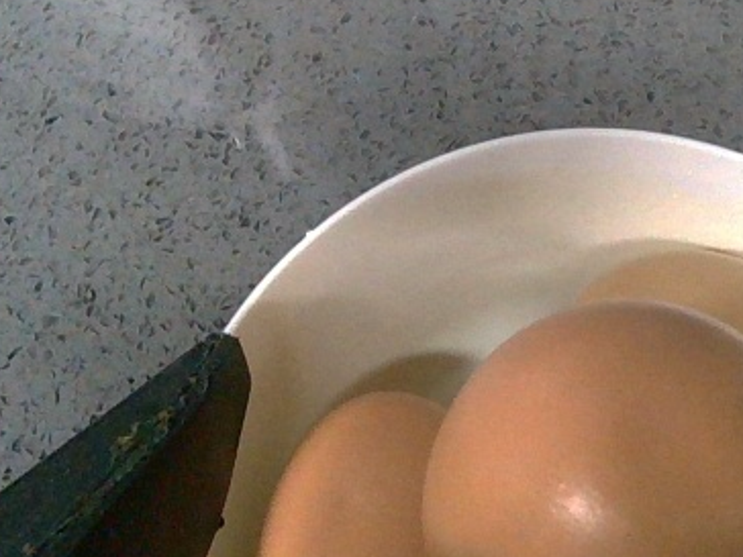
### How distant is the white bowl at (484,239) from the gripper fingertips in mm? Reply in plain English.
Distance from the fingertips to the white bowl at (484,239): 39 mm.

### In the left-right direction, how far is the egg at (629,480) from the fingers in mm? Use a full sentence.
Laterally, the egg at (629,480) lies away from the gripper tips by 5 mm right.

